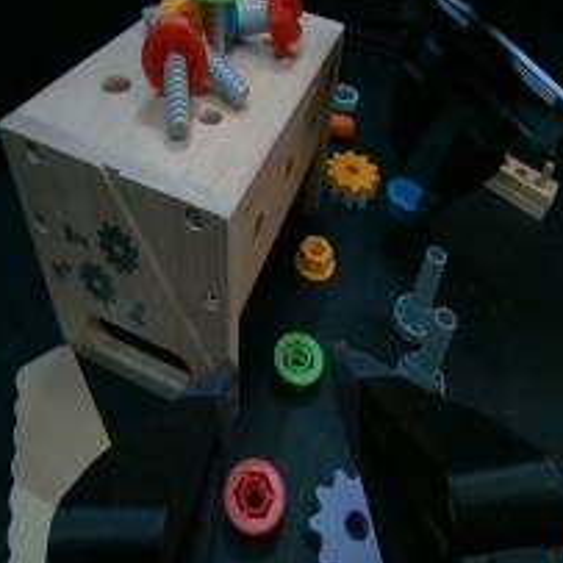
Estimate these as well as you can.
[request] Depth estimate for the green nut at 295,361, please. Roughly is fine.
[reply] It's about 11 inches away.
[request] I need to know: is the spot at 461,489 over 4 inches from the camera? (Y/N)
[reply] N.
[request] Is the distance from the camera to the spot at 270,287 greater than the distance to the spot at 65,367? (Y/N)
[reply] Y.
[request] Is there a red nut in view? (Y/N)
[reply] Y.
